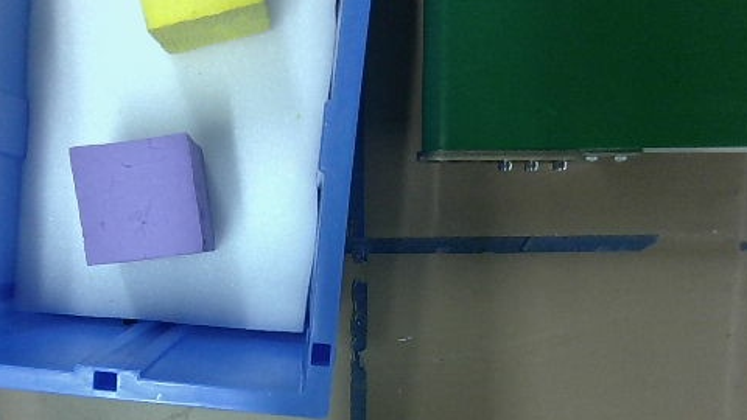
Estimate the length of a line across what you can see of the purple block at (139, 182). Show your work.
Real size ≈ 5.7 cm
Endpoints: (134, 141), (149, 256)
Size in the image = √((149 − 134)² + (256 − 141)²) = 116 px
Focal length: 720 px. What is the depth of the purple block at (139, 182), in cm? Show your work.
Depth = focal length × real size ÷ size in the image = 720 × 5.7 ÷ 116 = 35.4 cm
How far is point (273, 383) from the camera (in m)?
0.344
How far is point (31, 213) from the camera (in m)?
0.415
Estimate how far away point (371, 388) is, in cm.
46.0
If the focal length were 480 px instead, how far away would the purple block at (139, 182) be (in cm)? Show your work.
Depth = focal length × real size ÷ size in the image = 480 × 5.7 ÷ 116 = 23.6 cm
